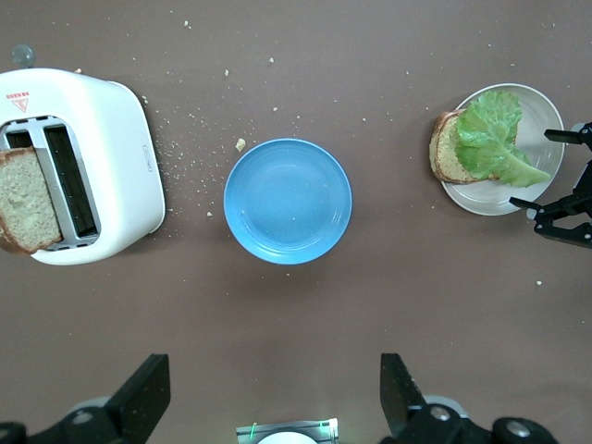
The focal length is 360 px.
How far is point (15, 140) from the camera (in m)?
0.40
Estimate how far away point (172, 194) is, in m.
0.57
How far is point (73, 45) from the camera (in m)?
0.51
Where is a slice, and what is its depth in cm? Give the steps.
Location: (30, 228)
Endpoints: (30, 147), (30, 253)
Size in pixels = 253 - 147 = 106 px
True size ≈ 11.8 cm
Depth = focal length * true size / size in pixels = 360 * 11.8 / 106 = 40.1 cm
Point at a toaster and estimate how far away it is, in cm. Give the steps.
Location: (85, 125)
Endpoints: (56, 69), (105, 257)
Size in pixels = sqrt((105 - 56)^2 + (257 - 69)^2) = 194 px
True size ≈ 21.3 cm
Depth = focal length * true size / size in pixels = 360 * 21.3 / 194 = 39.5 cm
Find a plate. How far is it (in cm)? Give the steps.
Location: (287, 191)
Endpoints: (224, 201), (351, 201)
Size in pixels = 351 - 224 = 127 px
True size ≈ 19.8 cm
Depth = focal length * true size / size in pixels = 360 * 19.8 / 127 = 56.1 cm
